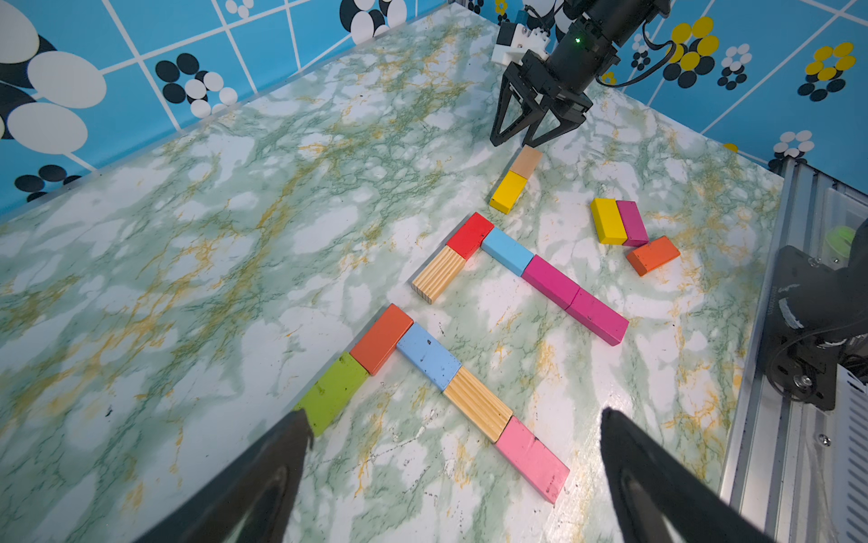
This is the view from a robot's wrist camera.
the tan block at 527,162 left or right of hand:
right
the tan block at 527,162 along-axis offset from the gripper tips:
0.382 m
